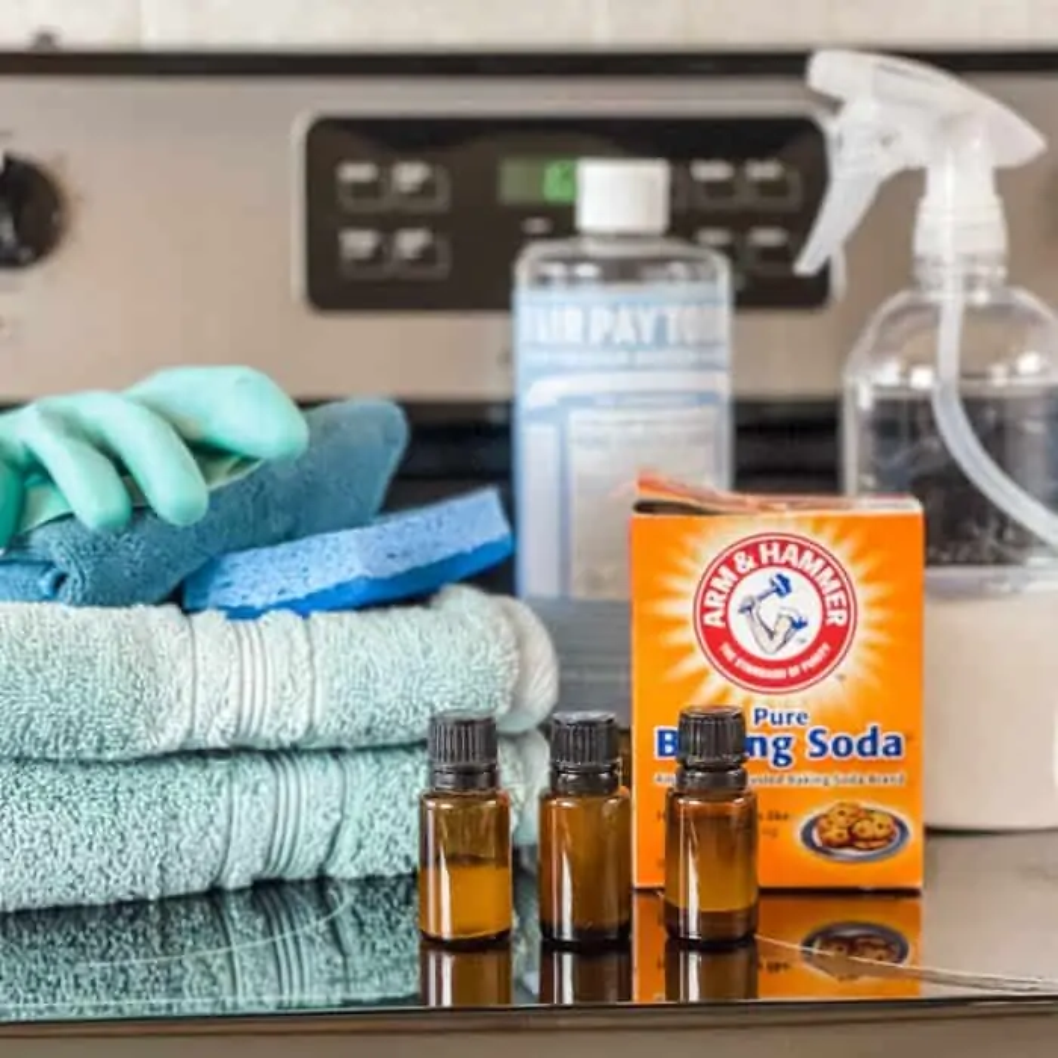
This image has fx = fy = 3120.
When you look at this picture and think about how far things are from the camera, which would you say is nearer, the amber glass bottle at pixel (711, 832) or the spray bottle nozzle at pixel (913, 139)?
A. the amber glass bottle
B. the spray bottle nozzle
A
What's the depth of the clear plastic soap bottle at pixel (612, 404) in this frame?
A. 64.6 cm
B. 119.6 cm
B
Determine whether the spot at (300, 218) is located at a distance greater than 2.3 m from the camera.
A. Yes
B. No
B
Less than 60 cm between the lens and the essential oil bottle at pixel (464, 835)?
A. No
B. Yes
A
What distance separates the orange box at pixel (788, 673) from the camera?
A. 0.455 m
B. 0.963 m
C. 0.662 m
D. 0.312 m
B
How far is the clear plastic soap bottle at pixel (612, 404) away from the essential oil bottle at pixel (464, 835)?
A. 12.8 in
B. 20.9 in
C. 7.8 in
A
